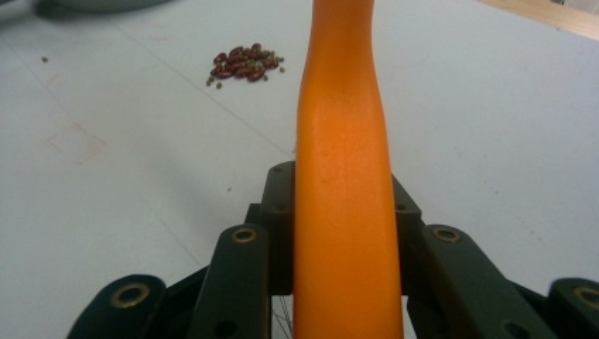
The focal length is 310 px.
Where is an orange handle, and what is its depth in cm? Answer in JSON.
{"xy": [346, 274], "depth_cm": 6.8}
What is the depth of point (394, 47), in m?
0.296
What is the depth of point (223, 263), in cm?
6.3
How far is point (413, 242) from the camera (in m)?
0.075
